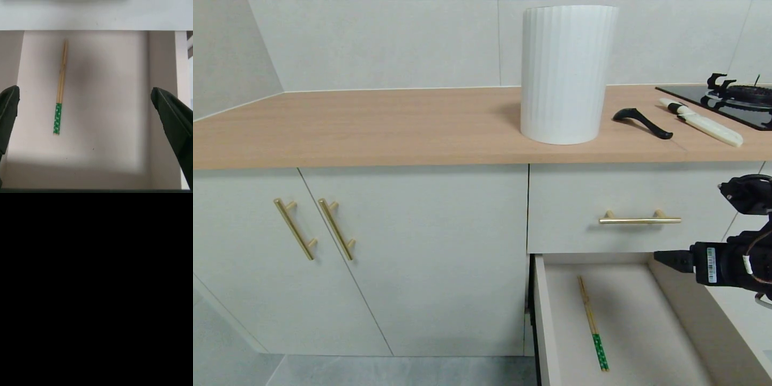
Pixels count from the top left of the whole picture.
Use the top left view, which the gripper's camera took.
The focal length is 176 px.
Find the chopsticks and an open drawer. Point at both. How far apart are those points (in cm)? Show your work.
Chopsticks: at (61, 88), depth ~ 40.9 cm
Open drawer: at (117, 134), depth ~ 38.1 cm
Gap in the image plane ~ 16.0 cm
Depth gap = 40.9 - 38.1 = 2.8 cm
Straight-line distance = sqrt(gap in the image plane**2 + depth gap**2) = sqrt(16.0**2 + 2.8**2) = 16.2 cm
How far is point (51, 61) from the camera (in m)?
0.424
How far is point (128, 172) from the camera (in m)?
0.367
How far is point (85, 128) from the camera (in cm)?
39.1
